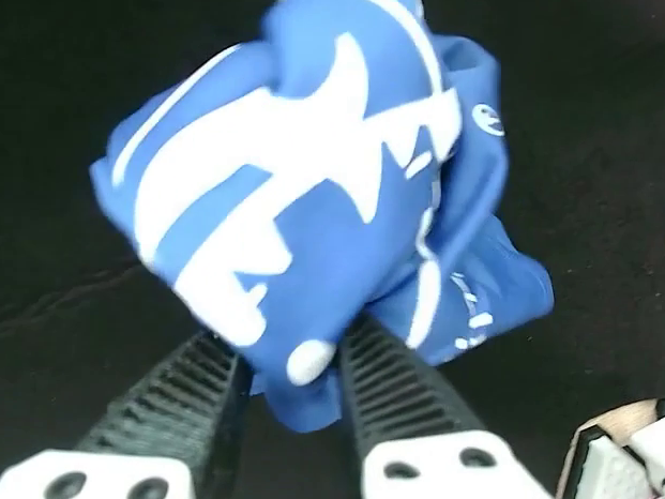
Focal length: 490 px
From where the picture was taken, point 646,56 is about 0.261 metres away.
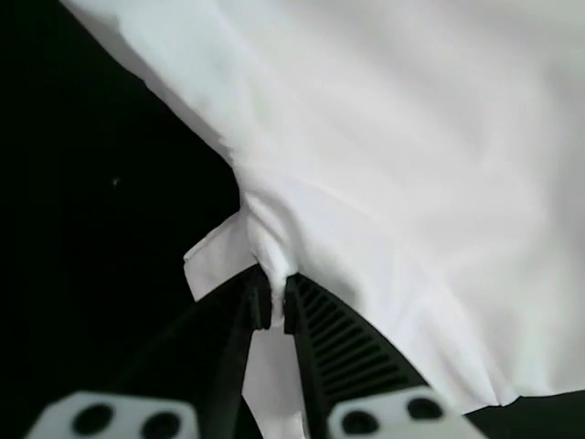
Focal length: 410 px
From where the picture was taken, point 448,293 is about 0.155 metres away.
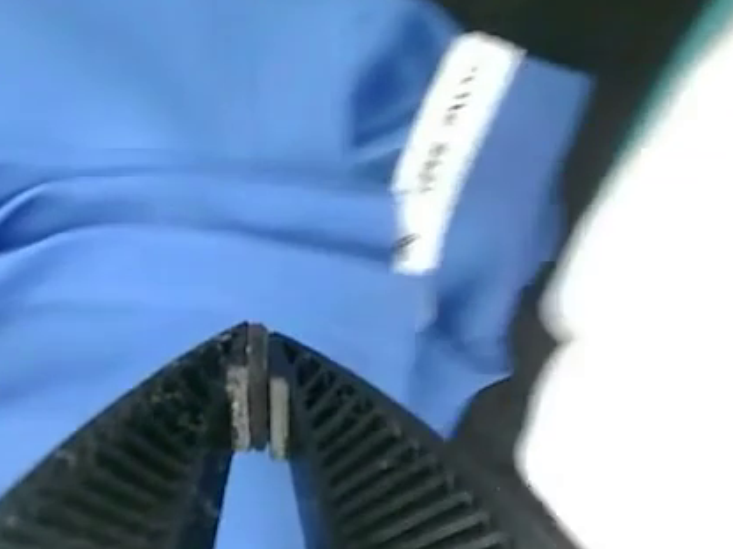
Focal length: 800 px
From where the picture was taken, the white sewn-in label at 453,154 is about 0.164 metres away.
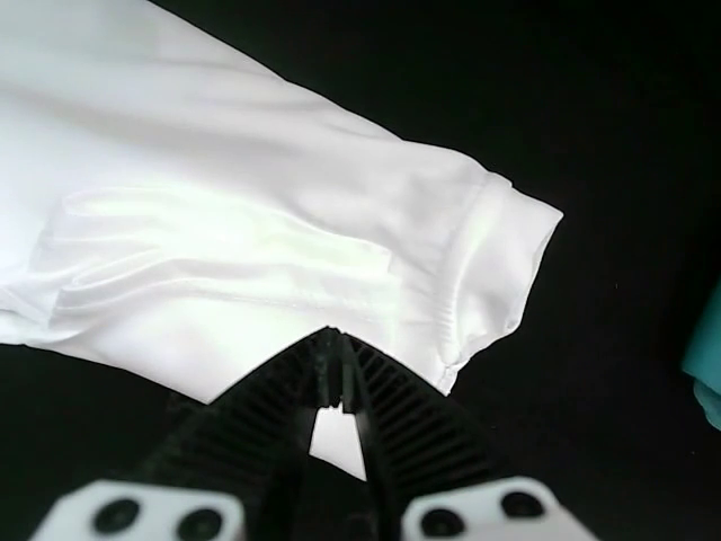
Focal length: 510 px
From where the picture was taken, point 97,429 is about 0.225 metres away.
